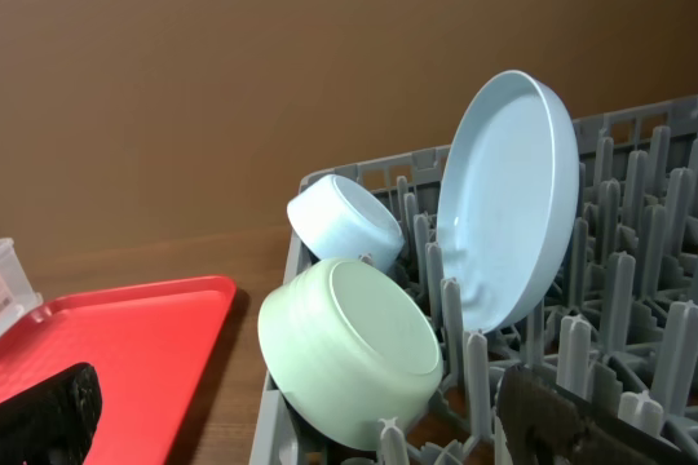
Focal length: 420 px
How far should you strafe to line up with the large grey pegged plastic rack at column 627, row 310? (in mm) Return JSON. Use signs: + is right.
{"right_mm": 216}
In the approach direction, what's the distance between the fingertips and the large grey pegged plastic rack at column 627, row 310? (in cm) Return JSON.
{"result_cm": 15.8}
